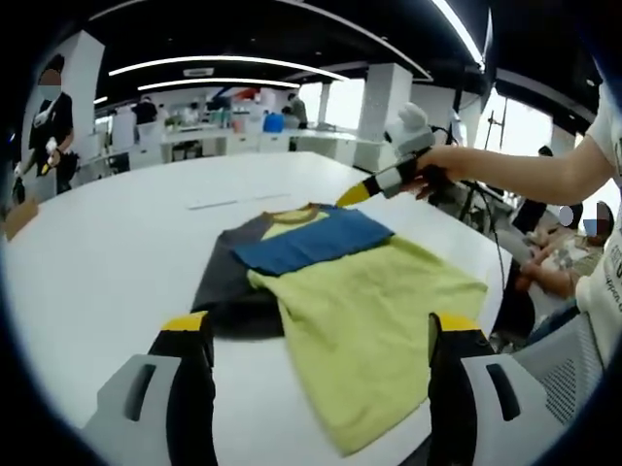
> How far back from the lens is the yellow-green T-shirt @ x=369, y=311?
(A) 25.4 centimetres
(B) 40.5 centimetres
A
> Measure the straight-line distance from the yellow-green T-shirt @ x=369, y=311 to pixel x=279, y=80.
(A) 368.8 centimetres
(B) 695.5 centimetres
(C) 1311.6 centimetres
B
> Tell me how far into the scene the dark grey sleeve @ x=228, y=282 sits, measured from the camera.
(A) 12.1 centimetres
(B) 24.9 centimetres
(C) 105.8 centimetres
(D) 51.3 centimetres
B
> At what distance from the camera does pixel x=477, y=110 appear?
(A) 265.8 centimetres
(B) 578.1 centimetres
A
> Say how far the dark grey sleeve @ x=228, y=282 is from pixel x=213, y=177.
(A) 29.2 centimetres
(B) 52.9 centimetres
B
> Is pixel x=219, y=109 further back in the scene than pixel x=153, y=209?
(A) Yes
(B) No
A
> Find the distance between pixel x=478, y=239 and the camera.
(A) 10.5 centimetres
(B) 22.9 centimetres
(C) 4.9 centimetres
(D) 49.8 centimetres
D
